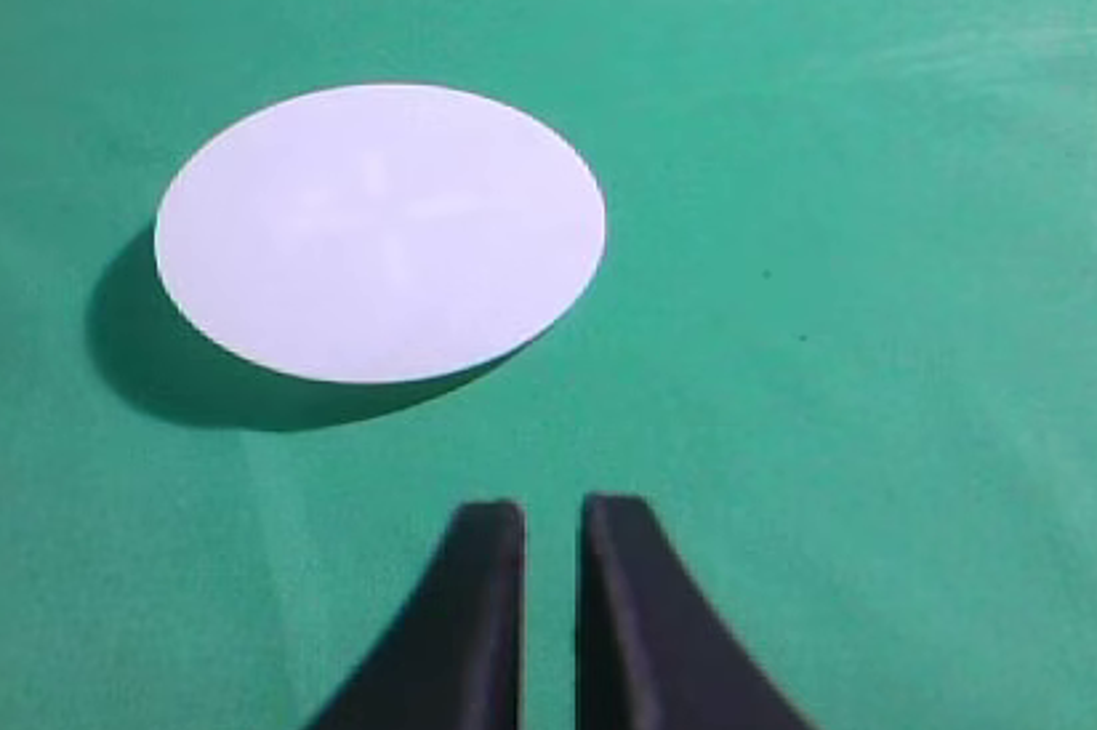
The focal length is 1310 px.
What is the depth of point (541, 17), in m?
0.436
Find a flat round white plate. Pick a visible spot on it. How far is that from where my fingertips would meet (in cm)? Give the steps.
Where the fingertips would meet: pixel (558, 596), depth: about 12.0 cm
Flat round white plate: pixel (382, 227), depth: about 34.9 cm
Ahead = object depth - fingertip depth = 34.9 - 12.0 = 22.9 cm
Right of the fingertips: about -4.3 cm
Down from the fingertips: about -3.8 cm
Straight-line distance = sqrt(ahead^2 + right^2 + down^2) = sqrt(22.9^2 + (-4.3)^2 + (-3.8)^2) = 23.6 cm
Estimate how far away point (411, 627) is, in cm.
9.2
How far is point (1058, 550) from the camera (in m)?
0.258
